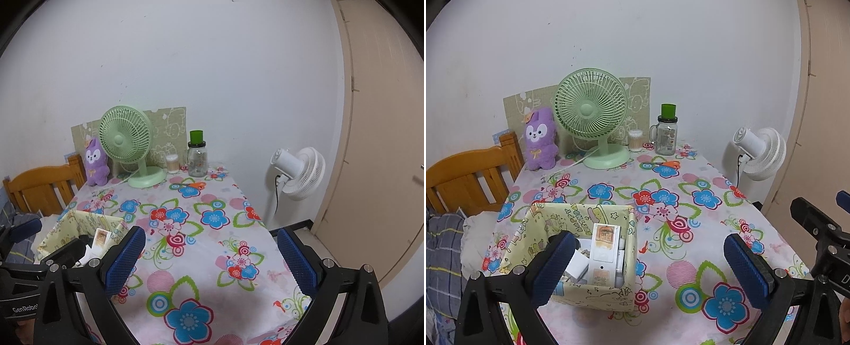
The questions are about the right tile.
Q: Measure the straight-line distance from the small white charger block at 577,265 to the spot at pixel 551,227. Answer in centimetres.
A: 11.0
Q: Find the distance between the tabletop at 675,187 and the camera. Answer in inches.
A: 19.5
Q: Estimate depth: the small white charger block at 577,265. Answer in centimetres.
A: 25.4
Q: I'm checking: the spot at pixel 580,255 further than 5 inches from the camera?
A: Yes.
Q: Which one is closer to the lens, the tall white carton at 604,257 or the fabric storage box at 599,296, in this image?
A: fabric storage box
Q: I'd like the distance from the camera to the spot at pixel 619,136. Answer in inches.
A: 28.9
